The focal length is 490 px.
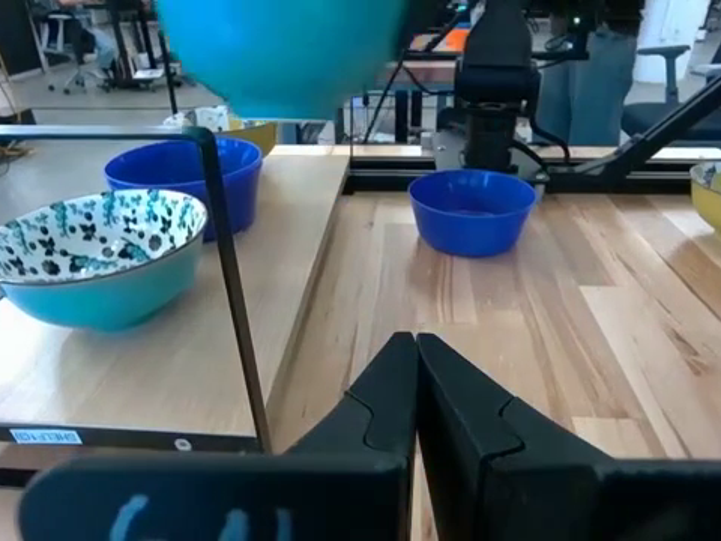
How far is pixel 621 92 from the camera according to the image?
1.613 m

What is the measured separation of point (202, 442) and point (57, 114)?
4242 millimetres

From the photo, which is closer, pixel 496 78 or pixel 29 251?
pixel 29 251

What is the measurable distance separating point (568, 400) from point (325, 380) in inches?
5.93

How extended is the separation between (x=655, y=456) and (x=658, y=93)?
2.529 meters

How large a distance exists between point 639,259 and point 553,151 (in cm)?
23.8

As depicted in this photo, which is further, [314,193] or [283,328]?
[314,193]

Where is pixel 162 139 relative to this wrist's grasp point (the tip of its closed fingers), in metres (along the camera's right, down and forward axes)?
(-0.073, -0.059, 0.038)

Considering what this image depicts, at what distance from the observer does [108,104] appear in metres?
3.947

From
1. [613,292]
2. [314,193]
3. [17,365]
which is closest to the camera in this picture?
[17,365]

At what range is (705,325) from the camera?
1.138 feet

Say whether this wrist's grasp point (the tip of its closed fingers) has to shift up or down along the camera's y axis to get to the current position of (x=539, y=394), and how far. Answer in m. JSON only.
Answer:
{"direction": "down", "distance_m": 0.056}

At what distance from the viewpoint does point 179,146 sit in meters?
0.440

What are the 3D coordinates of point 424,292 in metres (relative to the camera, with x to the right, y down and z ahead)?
(0.053, 0.018, 0.397)

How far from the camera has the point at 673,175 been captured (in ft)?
1.840

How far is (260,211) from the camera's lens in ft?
1.421

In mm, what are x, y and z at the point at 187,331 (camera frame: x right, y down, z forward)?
(-101, 36, 287)

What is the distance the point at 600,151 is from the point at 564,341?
410 mm

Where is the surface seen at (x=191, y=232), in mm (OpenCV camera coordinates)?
(-104, -24, 304)

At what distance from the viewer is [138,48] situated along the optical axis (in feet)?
14.351

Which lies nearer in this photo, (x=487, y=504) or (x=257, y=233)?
(x=487, y=504)

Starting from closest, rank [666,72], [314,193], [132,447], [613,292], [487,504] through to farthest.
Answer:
[487,504] → [132,447] → [613,292] → [314,193] → [666,72]

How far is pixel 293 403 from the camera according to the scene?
0.296m

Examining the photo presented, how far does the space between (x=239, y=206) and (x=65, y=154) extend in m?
3.723

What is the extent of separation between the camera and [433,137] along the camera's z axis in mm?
655

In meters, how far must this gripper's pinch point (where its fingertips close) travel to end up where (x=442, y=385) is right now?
0.030

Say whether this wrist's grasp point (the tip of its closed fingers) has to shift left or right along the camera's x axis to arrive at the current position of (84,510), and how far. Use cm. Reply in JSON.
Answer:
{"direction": "left", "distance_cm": 3.4}
